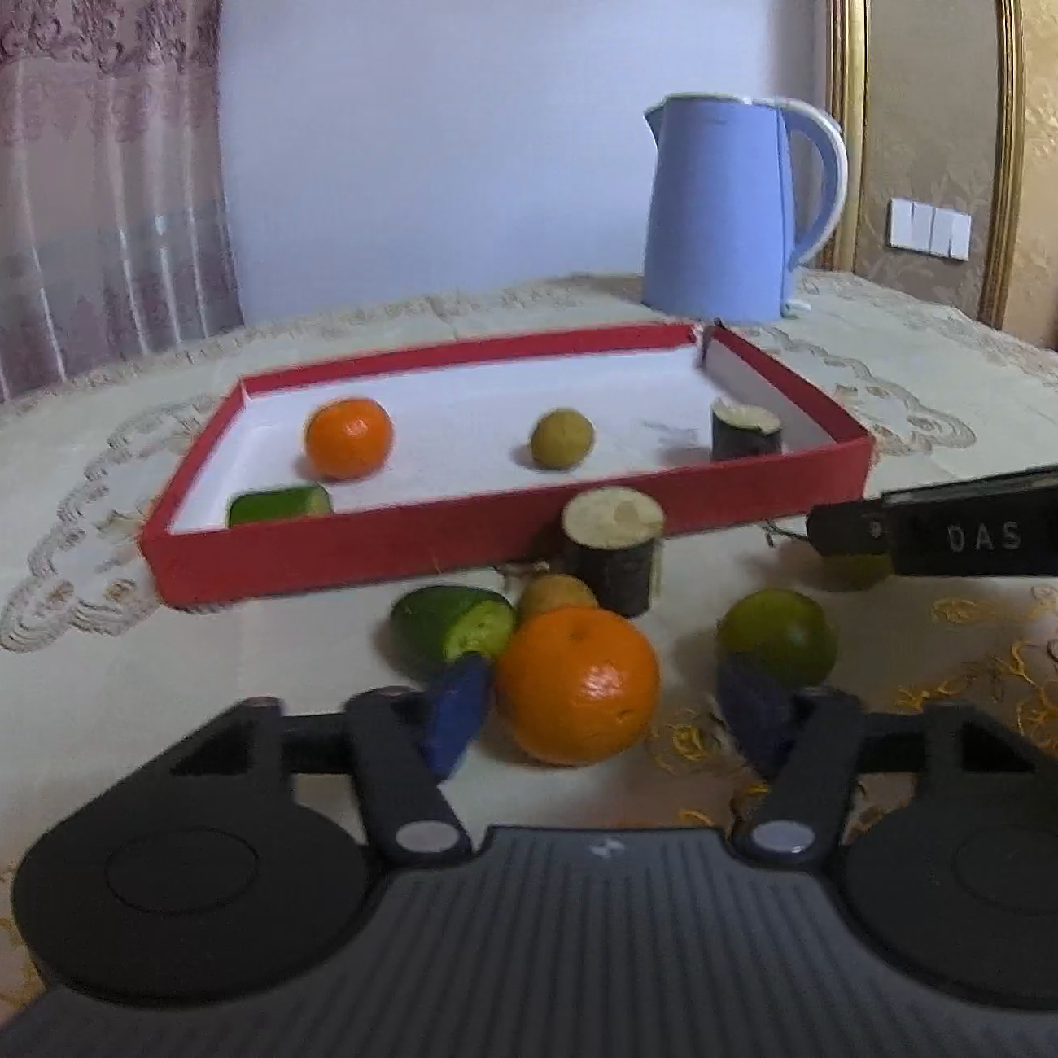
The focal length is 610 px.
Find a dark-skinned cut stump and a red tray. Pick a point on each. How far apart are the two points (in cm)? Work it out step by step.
Dark-skinned cut stump: pixel (612, 549), depth ≈ 19.1 cm
Red tray: pixel (493, 530), depth ≈ 21.7 cm
Gap in the image plane ≈ 4.3 cm
Depth gap = 21.7 - 19.1 = 2.6 cm
Total distance = √(gap in the image plane² + depth gap²) = √(4.3² + 2.6²) = 5.0 cm
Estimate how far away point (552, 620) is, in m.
0.157
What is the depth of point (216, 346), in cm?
50.8
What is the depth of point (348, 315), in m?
0.576
